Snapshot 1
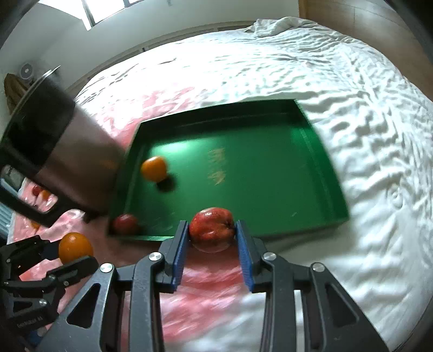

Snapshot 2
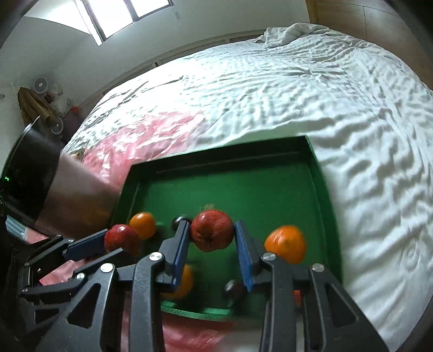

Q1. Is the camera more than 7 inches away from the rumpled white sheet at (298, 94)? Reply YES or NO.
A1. YES.

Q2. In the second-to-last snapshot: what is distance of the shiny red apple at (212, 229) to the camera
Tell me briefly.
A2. About 4.2 inches.

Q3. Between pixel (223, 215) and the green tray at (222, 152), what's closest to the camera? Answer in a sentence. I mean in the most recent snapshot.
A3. I'd say pixel (223, 215).

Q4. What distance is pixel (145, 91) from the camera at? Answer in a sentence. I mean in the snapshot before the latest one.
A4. That's 16.4 inches.

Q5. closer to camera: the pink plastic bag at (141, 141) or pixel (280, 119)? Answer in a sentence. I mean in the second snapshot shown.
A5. Pixel (280, 119) is the nearer one.

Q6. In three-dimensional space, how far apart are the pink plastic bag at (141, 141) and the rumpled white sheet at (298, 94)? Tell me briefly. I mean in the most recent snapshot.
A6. Approximately 14.4 inches.

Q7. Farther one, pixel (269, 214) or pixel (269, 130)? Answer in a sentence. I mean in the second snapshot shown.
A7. It's pixel (269, 130).

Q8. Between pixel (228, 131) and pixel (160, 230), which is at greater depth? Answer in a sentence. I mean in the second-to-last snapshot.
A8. My answer is pixel (228, 131).

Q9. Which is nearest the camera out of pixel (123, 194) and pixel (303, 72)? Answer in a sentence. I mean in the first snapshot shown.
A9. I'd say pixel (123, 194).

